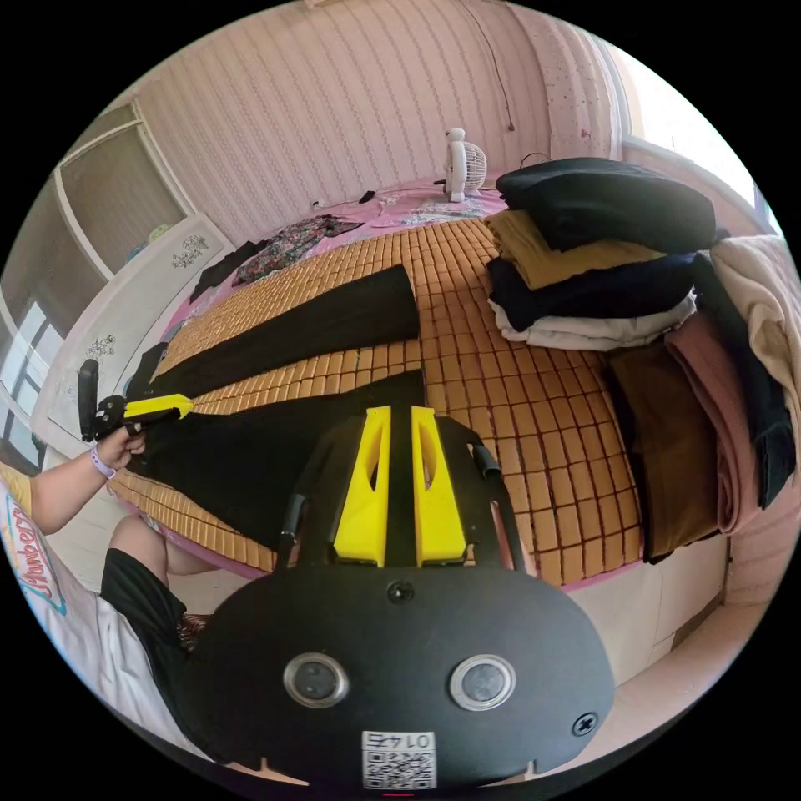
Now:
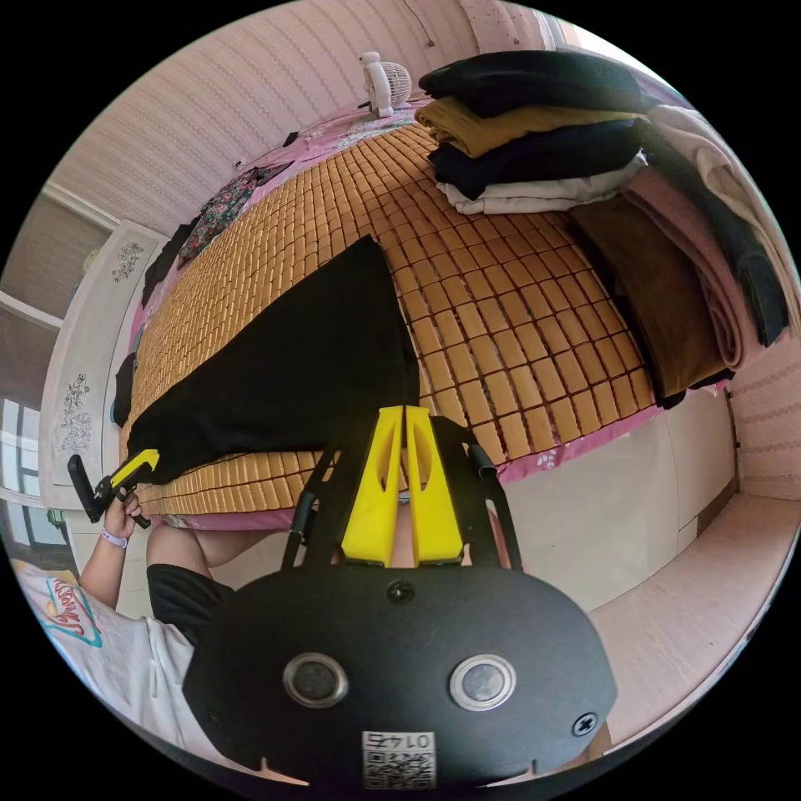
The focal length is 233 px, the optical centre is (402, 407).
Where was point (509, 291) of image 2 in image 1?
[530, 434]
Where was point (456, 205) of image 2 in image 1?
[502, 330]
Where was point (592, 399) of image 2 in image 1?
[582, 553]
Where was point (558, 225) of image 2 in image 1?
[594, 368]
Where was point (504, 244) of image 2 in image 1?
[538, 381]
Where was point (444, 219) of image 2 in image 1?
[487, 341]
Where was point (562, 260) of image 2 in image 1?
[589, 408]
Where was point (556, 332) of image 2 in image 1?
[564, 483]
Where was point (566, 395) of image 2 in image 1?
[557, 547]
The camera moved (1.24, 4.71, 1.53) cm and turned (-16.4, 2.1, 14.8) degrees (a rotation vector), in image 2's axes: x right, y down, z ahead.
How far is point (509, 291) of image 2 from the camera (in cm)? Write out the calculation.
In image 1: (530, 434)
Lens distortion: too large to triangulate
Depth by eye ≈ 20.3 cm
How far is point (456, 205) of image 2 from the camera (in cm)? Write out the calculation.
In image 1: (502, 330)
Lens distortion: too large to triangulate
Depth by eye ≈ 21.6 cm
